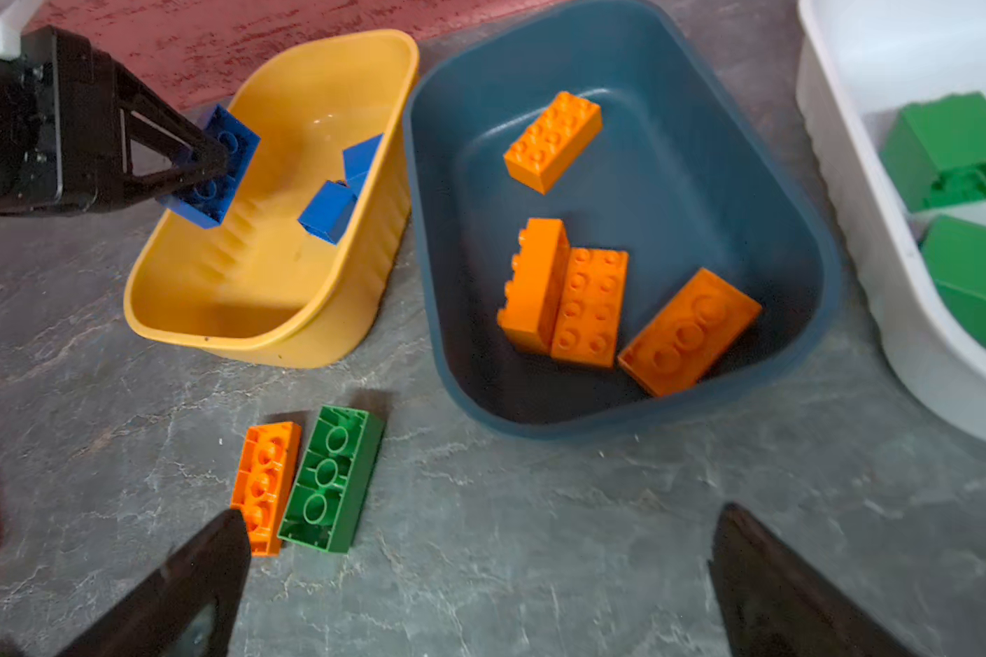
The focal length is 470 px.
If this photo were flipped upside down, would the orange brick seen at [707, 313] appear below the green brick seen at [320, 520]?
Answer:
yes
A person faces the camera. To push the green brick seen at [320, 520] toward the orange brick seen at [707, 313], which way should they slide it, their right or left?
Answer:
left
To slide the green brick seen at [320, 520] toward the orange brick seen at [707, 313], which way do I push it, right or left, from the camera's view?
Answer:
right
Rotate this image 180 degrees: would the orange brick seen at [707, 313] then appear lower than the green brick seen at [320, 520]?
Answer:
yes
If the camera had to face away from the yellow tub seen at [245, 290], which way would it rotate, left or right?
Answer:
right
